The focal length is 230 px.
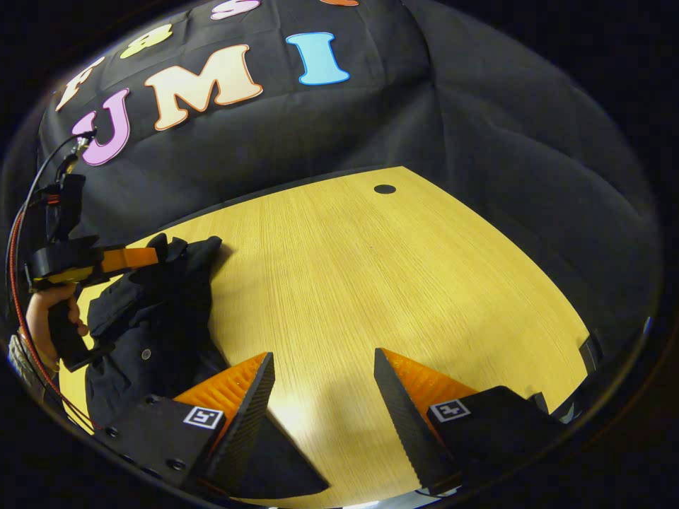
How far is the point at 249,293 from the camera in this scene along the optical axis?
1.040 ft

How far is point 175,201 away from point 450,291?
811 mm

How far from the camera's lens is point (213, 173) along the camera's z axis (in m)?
0.619

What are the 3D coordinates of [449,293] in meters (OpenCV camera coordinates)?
(0.146, 0.053, 0.280)

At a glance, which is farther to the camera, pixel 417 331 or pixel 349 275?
pixel 349 275

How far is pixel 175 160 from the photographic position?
0.545m

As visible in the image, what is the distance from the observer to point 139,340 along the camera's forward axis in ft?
0.767

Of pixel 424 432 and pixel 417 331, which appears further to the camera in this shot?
pixel 417 331

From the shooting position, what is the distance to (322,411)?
180 mm

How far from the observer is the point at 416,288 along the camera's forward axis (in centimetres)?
29.4

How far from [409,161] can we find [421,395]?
0.895 metres

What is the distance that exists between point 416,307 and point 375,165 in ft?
2.216

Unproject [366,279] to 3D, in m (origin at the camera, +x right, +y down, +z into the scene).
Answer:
(0.037, 0.038, 0.317)

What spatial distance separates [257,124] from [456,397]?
779mm

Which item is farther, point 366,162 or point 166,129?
point 366,162

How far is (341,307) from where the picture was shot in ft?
0.934

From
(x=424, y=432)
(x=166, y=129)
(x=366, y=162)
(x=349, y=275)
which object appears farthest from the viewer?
(x=366, y=162)

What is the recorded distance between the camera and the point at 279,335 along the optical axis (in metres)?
0.258

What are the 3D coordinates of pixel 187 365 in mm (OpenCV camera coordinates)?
(-186, 153, 210)

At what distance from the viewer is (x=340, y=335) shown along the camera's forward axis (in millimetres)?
252

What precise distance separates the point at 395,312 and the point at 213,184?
0.686 m

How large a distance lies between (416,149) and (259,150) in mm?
566

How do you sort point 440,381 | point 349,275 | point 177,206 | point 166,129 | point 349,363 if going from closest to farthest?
point 440,381, point 349,363, point 349,275, point 166,129, point 177,206
